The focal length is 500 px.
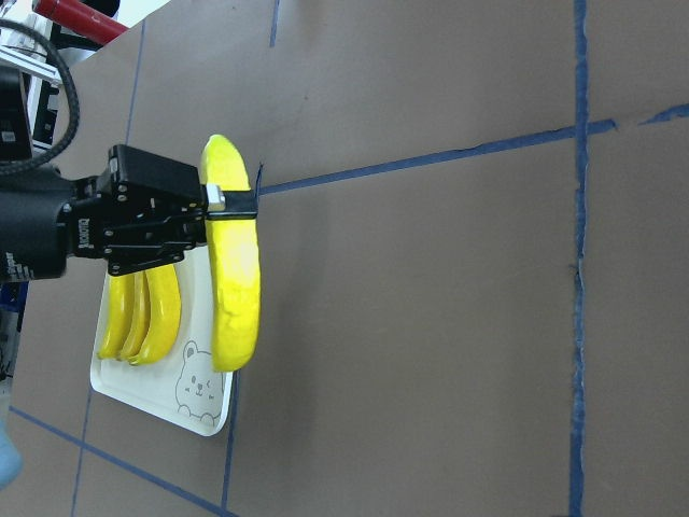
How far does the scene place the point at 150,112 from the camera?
2.939 ft

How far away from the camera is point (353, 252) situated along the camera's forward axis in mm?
532

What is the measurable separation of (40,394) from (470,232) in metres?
0.973

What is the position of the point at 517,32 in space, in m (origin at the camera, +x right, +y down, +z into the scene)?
(0.155, -0.202, 0.449)

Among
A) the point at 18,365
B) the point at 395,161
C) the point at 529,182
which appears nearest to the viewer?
the point at 529,182

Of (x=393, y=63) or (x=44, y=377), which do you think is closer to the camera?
(x=393, y=63)

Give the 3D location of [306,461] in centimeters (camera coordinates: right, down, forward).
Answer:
(-4.2, 21.7, 52.9)

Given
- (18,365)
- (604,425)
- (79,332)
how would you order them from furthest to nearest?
(18,365) > (79,332) > (604,425)

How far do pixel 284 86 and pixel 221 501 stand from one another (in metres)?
0.528

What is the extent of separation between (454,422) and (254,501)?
0.278 meters

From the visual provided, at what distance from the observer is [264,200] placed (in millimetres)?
645

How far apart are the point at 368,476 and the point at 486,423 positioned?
0.135m

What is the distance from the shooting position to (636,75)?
0.378 metres

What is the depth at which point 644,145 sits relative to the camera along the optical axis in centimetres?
36.7

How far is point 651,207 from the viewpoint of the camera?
357 millimetres

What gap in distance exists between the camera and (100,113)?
1044 mm

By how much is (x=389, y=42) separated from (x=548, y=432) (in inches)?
16.55

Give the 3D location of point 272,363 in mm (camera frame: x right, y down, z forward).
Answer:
(-86, 125, 585)

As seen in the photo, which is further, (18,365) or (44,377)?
(18,365)

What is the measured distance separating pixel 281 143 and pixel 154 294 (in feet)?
0.938

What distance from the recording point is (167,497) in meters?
0.676

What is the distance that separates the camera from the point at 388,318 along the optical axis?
1.606ft

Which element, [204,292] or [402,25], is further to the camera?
[204,292]
